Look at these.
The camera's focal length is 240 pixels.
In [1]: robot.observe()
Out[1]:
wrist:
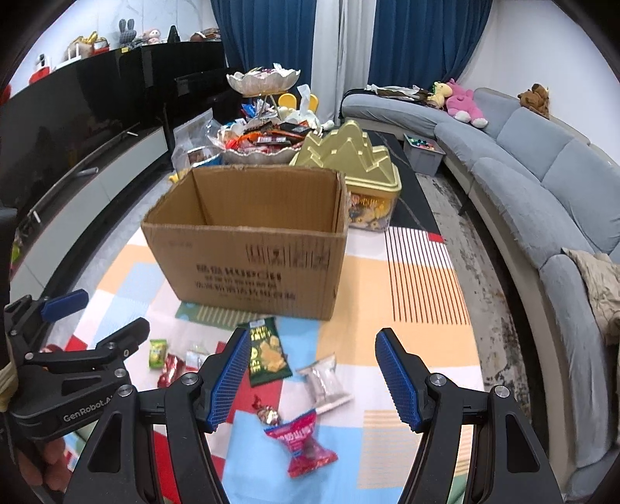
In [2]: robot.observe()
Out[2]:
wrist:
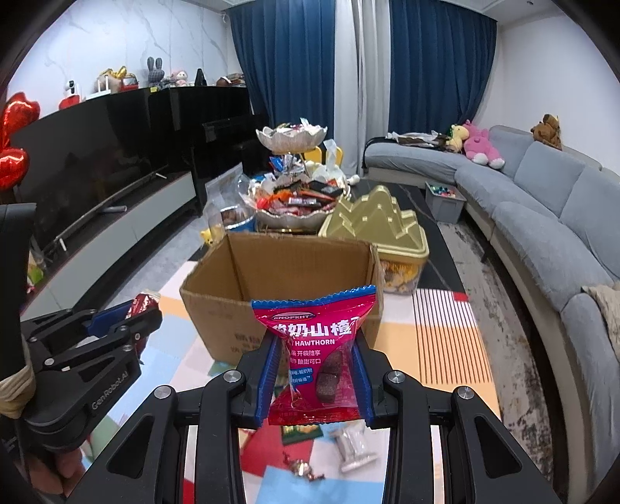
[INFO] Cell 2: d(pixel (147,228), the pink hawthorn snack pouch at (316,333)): 60.7 inches
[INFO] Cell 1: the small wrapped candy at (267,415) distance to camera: 8.8 inches
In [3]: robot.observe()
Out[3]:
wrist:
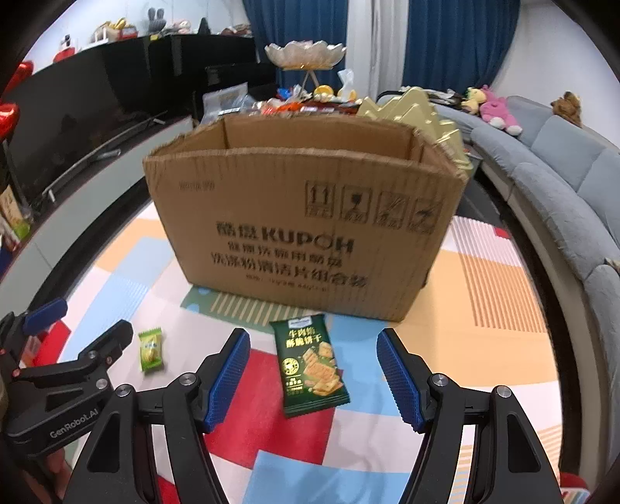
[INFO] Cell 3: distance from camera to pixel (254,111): 12.6 inches
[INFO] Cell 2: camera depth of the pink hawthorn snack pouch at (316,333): 3.9 inches
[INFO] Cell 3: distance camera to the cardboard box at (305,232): 6.2 inches
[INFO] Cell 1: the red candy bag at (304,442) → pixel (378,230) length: 15.0 inches
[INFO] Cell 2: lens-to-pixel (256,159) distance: 85.1 inches
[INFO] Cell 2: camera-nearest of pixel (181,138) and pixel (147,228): pixel (147,228)
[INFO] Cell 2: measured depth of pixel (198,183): 64.5 inches
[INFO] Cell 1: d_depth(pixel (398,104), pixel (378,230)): 40.9 inches
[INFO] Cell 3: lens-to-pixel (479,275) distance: 10.3 inches
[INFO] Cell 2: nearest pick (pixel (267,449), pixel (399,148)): pixel (267,449)
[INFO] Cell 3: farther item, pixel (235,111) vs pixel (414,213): pixel (235,111)
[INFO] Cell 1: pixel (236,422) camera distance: 8.9 inches
